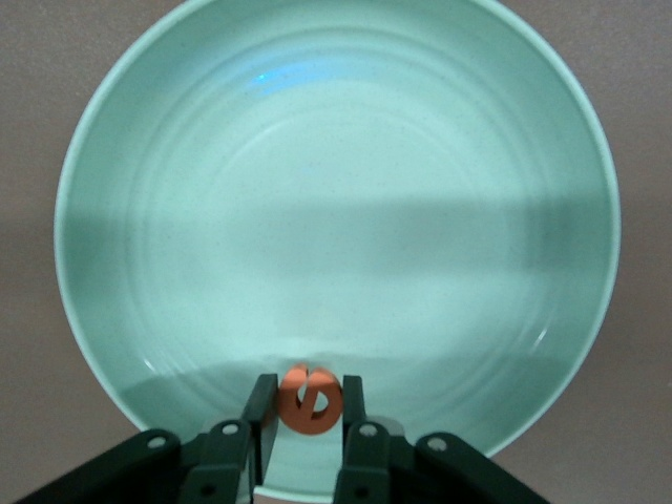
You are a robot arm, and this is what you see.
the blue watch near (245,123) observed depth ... Not found.
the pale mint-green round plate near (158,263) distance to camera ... 0.16 metres.
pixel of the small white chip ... Not found.
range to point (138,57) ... 0.12 metres.
